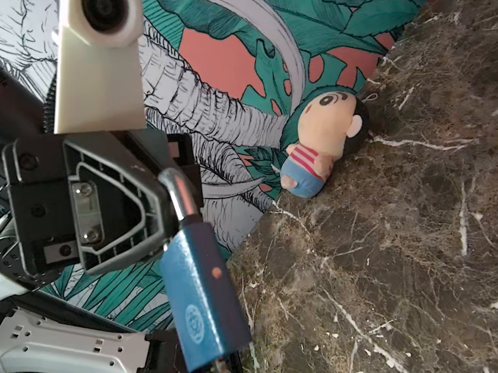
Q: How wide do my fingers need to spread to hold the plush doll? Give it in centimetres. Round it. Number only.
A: 9
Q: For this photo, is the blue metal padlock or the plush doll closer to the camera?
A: blue metal padlock
